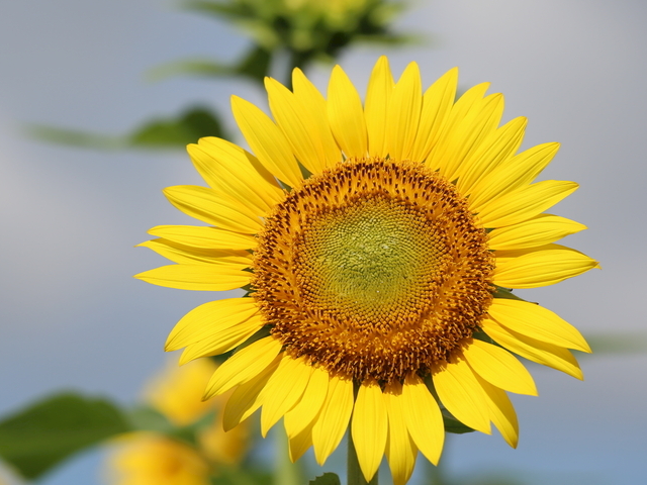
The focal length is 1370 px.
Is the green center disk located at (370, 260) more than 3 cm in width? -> yep
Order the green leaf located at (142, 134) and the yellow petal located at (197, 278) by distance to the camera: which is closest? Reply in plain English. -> Of the green leaf located at (142, 134) and the yellow petal located at (197, 278), the camera is closer to the yellow petal.
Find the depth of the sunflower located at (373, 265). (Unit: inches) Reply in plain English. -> Along the camera's viewing axis, the sunflower located at (373, 265) is 20.8 in out.
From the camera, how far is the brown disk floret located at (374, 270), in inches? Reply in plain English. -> Along the camera's viewing axis, the brown disk floret located at (374, 270) is 20.7 in out.
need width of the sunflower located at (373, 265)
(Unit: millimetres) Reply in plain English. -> The sunflower located at (373, 265) measures 173 mm across.
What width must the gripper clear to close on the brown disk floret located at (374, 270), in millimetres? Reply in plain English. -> The real width of the brown disk floret located at (374, 270) is roughly 92 mm.
